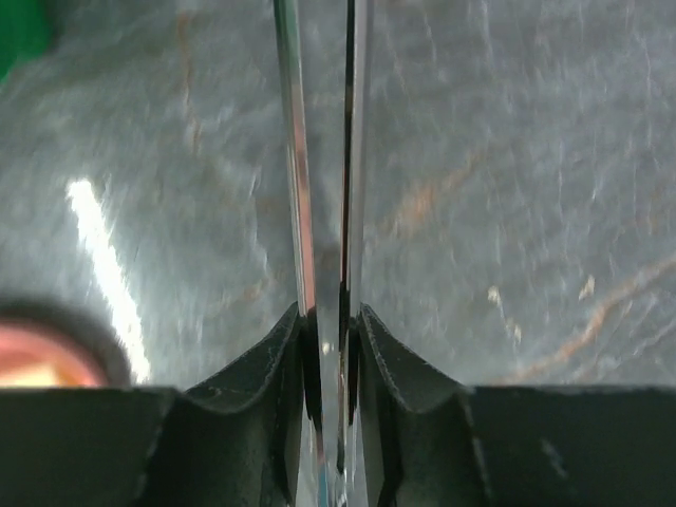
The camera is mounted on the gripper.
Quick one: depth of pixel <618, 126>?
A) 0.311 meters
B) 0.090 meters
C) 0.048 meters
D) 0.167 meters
D
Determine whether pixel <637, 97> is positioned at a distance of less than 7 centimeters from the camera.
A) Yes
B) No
B
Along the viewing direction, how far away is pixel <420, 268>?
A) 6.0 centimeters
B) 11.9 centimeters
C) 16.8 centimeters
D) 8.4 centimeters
C
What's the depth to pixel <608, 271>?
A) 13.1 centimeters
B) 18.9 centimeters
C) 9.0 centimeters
B
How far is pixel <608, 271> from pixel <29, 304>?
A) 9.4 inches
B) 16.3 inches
A
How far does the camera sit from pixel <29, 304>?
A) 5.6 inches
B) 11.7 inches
A
